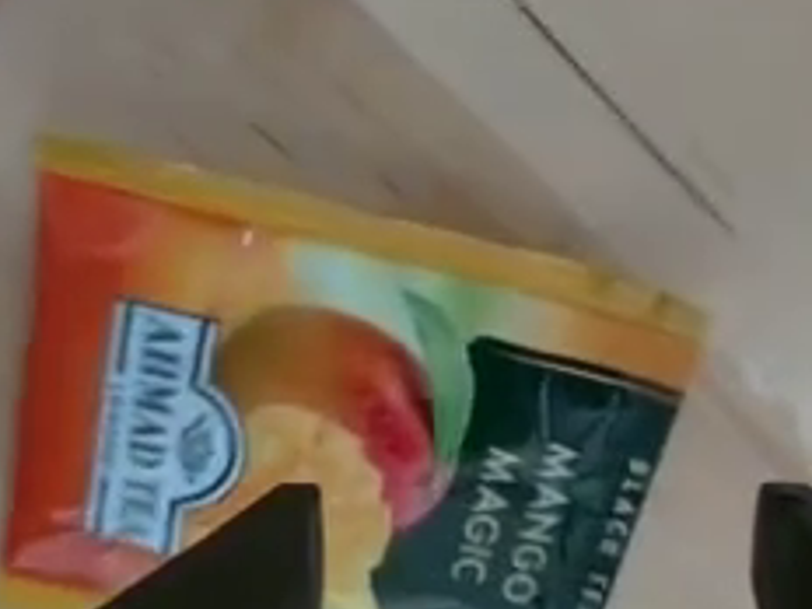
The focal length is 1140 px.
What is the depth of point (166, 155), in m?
0.129
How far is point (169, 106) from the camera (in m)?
0.126
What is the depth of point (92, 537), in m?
0.147
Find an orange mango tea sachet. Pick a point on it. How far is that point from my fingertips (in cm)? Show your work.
Where the fingertips would meet: pixel (567, 549), depth ≈ 10.9 cm
Orange mango tea sachet: pixel (288, 341), depth ≈ 13.4 cm
Ahead = object depth - fingertip depth = 13.4 - 10.9 = 2.5 cm
Right of the fingertips ≈ -3.0 cm
Down from the fingertips ≈ -2.0 cm
Total distance = √(ahead² + right² + down²) = √(2.5² + (-3.0)² + (-2.0)²) = 4.4 cm
